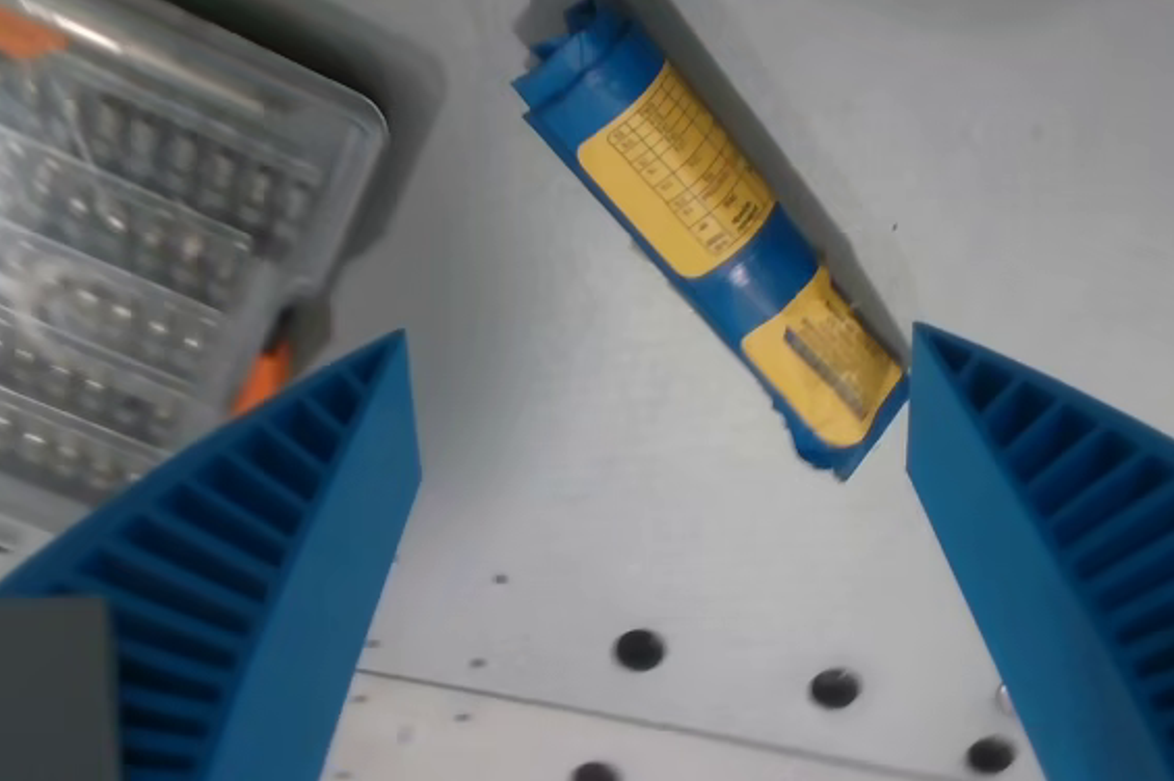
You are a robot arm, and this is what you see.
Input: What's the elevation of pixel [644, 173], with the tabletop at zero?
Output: approx. 3 centimeters
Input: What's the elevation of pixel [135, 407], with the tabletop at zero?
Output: approx. 2 centimeters
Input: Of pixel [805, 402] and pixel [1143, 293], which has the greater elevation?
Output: pixel [805, 402]
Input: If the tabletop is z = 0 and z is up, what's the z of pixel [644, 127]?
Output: approx. 3 centimeters
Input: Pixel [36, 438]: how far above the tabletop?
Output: approx. 2 centimeters
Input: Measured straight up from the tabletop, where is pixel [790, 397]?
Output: approx. 3 centimeters
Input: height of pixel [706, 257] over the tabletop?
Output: approx. 3 centimeters
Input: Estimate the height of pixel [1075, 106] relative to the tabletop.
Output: approx. 0 centimeters
